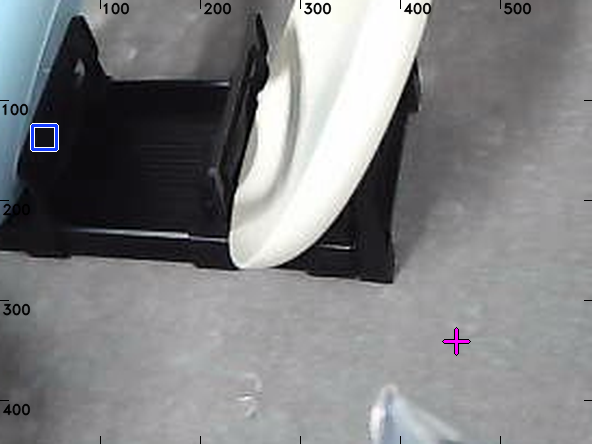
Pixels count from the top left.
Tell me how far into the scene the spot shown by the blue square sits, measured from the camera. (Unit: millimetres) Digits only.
480
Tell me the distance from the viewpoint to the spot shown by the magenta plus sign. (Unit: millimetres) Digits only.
460
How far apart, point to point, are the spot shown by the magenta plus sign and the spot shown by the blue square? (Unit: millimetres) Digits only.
221
